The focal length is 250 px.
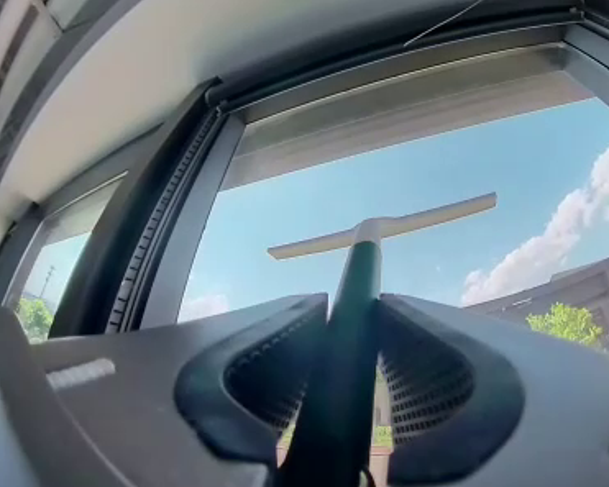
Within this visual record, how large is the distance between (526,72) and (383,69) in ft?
1.07

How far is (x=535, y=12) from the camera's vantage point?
0.603 ft

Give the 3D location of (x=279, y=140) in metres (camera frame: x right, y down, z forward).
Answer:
(-0.058, -0.215, 0.501)

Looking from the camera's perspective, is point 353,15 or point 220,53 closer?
point 353,15

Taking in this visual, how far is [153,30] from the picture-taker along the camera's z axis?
15.91 inches

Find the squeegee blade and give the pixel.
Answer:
(386, 228)

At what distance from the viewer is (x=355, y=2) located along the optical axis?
32.2 cm

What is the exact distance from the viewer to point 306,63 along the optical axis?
14.38 inches

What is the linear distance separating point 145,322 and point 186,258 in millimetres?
102

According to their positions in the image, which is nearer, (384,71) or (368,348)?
(368,348)

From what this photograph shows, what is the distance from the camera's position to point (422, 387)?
83mm

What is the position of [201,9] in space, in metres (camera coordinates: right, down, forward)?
(-0.245, -0.455, 0.363)

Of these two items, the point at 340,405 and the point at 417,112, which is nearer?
the point at 340,405

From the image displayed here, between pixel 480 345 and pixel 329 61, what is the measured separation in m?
0.45

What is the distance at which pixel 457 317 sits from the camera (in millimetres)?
79

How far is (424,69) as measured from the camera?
1.160 feet

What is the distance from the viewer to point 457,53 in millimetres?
296

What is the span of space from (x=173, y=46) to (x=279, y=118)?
0.32 meters
